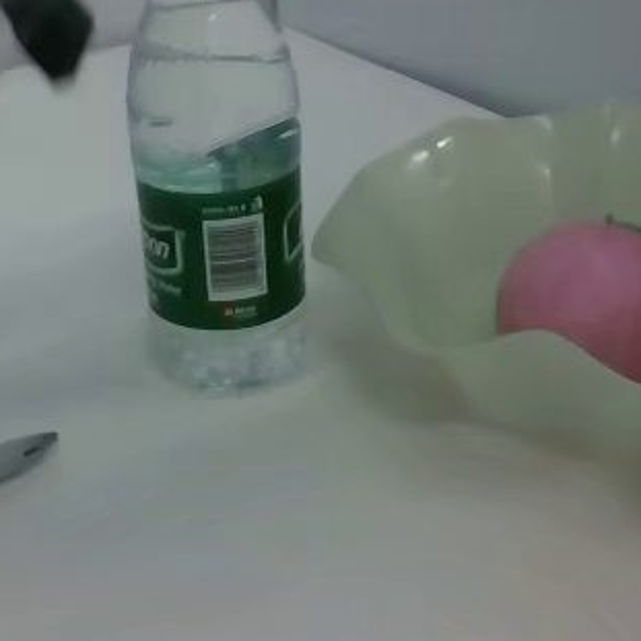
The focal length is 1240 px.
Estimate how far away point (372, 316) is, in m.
0.50
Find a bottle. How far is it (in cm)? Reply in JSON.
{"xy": [213, 85], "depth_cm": 40.7}
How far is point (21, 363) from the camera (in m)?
0.49
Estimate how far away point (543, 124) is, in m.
0.52
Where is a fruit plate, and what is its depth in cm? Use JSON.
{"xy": [429, 223], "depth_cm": 49.2}
